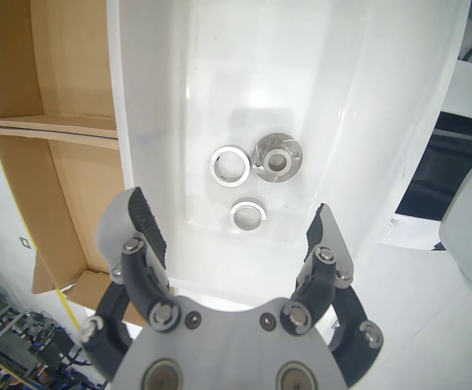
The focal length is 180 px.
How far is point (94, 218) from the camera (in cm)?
30.6
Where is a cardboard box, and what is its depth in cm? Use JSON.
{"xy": [59, 154], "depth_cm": 26.3}
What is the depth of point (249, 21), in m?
0.16
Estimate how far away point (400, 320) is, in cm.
107.8
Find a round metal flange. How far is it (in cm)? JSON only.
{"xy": [276, 157], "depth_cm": 19.0}
